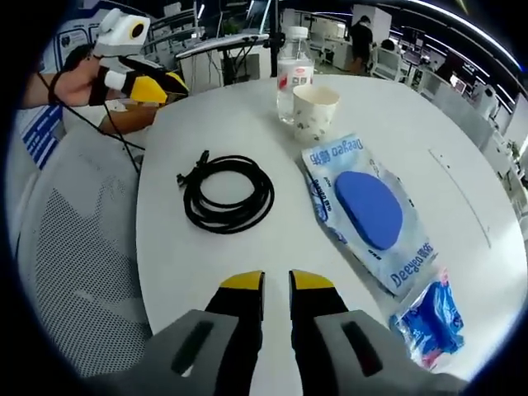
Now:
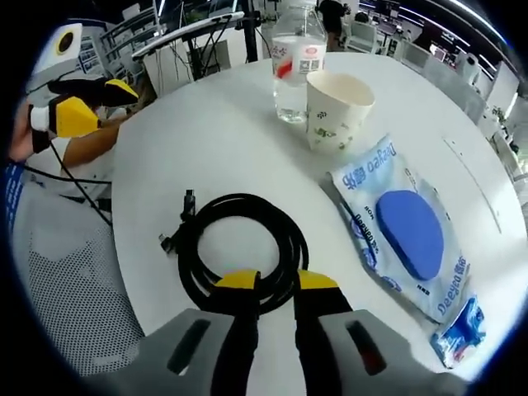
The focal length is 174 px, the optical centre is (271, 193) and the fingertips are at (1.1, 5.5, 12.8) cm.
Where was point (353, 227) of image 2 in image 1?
[311, 188]
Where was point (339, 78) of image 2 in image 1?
[317, 89]
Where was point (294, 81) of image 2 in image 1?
[288, 91]
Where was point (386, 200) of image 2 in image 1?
[345, 176]
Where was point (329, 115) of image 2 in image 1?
[302, 111]
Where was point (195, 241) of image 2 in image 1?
[201, 179]
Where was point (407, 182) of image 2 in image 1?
[370, 169]
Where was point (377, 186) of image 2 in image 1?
[339, 166]
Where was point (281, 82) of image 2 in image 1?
[281, 93]
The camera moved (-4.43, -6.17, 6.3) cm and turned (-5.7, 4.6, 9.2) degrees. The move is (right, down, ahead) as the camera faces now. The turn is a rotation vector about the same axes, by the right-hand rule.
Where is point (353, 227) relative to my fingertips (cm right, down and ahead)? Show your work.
Same point in image 1: (311, 188)
Lens distortion: small
With the camera's turn undone = (311, 188) rotated by (5.7, -4.6, -9.2) degrees = (294, 166)
Disparity in y = 166 - 227 = -61 px
Pixels from centre = 166 - 193 = -27 px
Depth = (focal length × move down - pixels from centre × move ahead) / disparity = (174 × (-6.17) - (-27) × 6.3) / (-61) = (-1073.58 - (-170.1)) / (-61) = -903.48 / (-61) = 14.8 cm
Right of the camera ≈ 7.6 cm
Down from the camera ≈ 3.2 cm
From the fingertips = (right, down, depth) - fingertips = (7.6, 3.2, 14.8) - (1.1, 5.5, 12.8) = (6.5, -2.3, 2.0) cm
Between the fingers? no
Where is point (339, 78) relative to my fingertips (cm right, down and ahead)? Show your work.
Same point in image 1: (317, 89)
Lens distortion: too large to triangulate
Depth ≈ 14.8 cm
Right of the camera ≈ 7.3 cm
Down from the camera ≈ -12.4 cm
From the fingertips = (right, down, depth) - fingertips = (7.3, -12.4, 14.8) - (1.1, 5.5, 12.8) = (6.2, -17.9, 2.0) cm
Between the fingers? no
